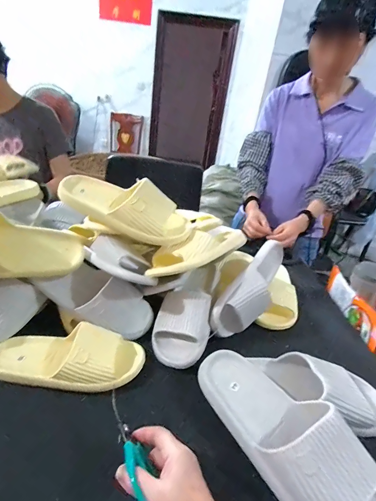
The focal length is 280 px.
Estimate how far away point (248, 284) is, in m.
0.56
